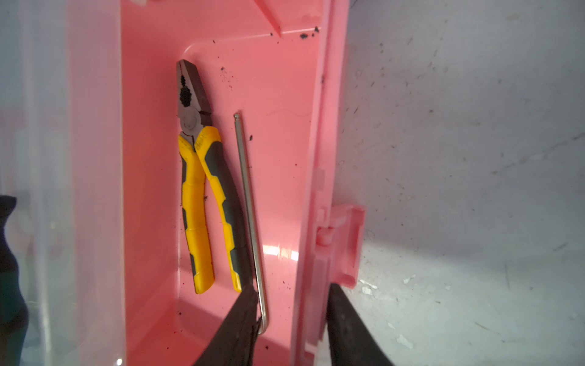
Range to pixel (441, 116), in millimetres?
116 mm
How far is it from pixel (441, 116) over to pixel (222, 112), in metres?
0.144 m
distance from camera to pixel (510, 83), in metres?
0.105 m
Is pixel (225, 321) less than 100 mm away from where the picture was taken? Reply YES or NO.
YES
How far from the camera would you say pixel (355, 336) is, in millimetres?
64 mm
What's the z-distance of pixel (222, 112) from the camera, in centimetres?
15.7 cm
